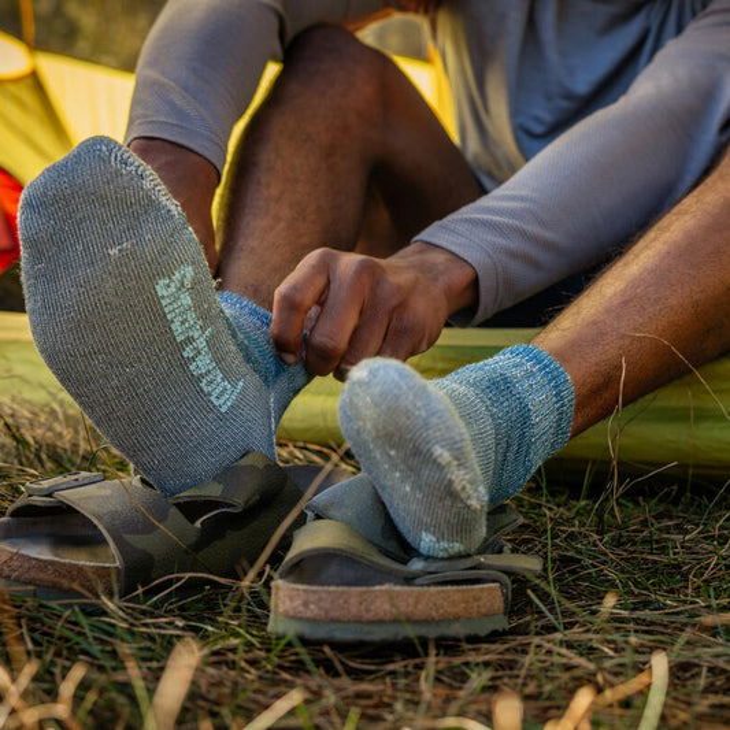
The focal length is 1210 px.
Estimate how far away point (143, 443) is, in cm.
69.9
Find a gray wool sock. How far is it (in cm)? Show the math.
Location: (145, 321)
Opposite edges: (49, 167), (230, 463)
Span in pixels = √((230 − 49)² + (463 − 167)²) = 347 px
True span ≈ 19.6 cm
Distance = focal length × true span / span in pixels = 1210 × 19.6 / 347 = 68.3 cm
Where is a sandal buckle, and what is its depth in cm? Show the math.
Location: (62, 482)
Opposite edges: (25, 489), (103, 474)
Span in pixels = √((103 − 25)² + (489 − 474)²) = 79 px
True span ≈ 4.5 cm
Distance = focal length × true span / span in pixels = 1210 × 4.5 / 79 = 68.9 cm
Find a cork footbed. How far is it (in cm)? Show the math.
Location: (386, 601)
Opposite edges: (271, 601), (501, 601)
Span in pixels = 501 − 271 = 230 px
True span ≈ 11.5 cm
Distance = focal length × true span / span in pixels = 1210 × 11.5 / 230 = 60.5 cm
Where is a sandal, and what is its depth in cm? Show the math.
Location: (392, 582)
Opposite edges: (271, 585), (540, 569)
Span in pixels = √((540 − 271)² + (585 − 569)²) = 269 px
True span ≈ 13.7 cm
Distance = focal length × true span / span in pixels = 1210 × 13.7 / 269 = 61.6 cm
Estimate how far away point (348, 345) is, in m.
0.79
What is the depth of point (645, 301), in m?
0.78
